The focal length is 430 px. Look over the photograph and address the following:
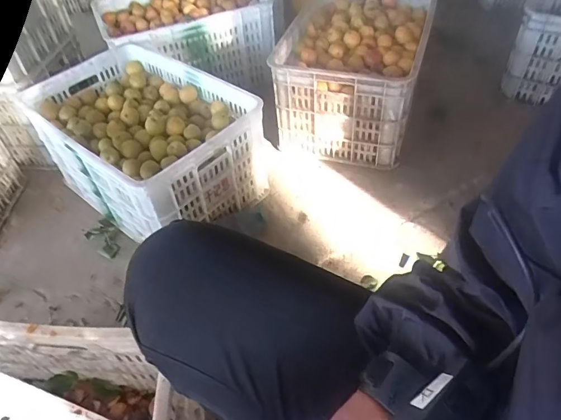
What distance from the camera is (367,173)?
3.350 feet

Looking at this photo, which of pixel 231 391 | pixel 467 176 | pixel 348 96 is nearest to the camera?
pixel 231 391

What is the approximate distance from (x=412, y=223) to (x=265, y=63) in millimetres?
479

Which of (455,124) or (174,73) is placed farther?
(455,124)

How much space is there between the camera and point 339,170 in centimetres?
105.0

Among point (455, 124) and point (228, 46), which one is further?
point (455, 124)

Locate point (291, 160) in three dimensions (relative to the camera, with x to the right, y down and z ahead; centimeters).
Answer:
(2.7, -12.5, 108.0)

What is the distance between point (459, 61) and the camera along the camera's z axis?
0.995 meters

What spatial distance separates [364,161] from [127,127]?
0.543 meters

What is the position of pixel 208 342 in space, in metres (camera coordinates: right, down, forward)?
(-0.066, 0.122, 0.393)

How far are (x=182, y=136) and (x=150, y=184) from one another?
0.553 feet

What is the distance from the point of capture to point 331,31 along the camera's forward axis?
0.901m

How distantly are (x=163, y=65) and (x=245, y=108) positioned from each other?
0.813 feet

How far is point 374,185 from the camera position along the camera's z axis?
101.3 centimetres

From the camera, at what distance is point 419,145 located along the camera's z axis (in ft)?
3.332

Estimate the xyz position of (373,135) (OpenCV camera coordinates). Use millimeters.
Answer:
(207, -166, 953)

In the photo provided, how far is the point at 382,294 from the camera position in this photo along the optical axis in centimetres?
34.9

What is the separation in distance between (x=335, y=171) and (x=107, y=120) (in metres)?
0.540

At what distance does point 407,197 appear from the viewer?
40.17 inches

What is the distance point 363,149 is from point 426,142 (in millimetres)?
160

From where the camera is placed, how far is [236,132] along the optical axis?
0.823m

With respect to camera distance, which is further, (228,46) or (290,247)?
(290,247)

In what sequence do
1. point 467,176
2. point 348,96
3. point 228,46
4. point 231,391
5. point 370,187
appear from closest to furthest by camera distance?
point 231,391 → point 228,46 → point 348,96 → point 370,187 → point 467,176
